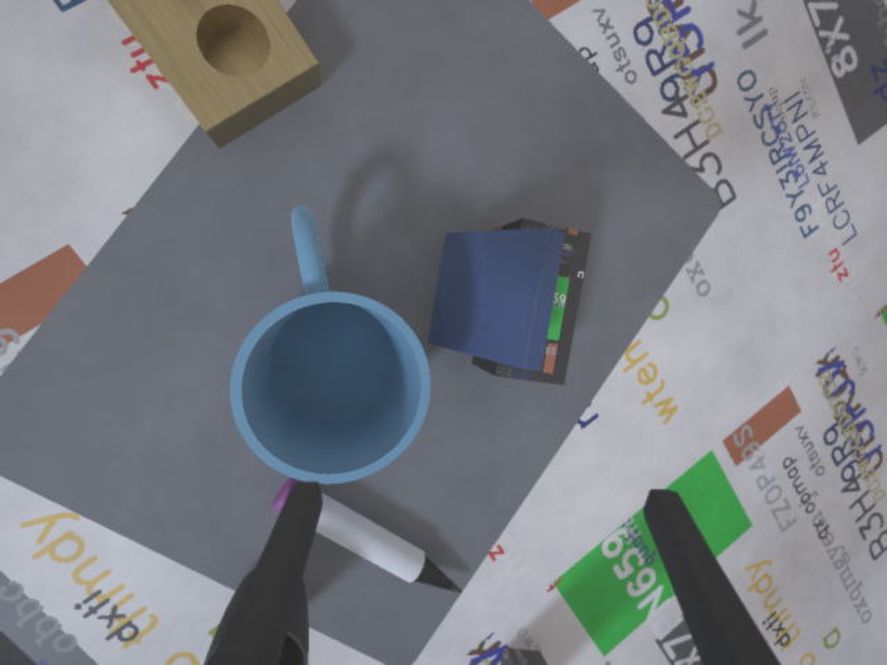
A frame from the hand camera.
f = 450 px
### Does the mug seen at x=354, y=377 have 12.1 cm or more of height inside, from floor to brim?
No

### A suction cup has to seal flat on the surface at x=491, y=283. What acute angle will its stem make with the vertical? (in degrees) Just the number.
65

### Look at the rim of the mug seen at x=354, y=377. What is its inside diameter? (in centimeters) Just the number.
7.1

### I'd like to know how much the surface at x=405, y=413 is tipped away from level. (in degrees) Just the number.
89

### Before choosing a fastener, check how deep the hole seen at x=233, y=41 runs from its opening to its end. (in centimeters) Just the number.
2.0

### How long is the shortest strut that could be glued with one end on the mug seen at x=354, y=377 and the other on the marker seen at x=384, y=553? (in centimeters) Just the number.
2.8

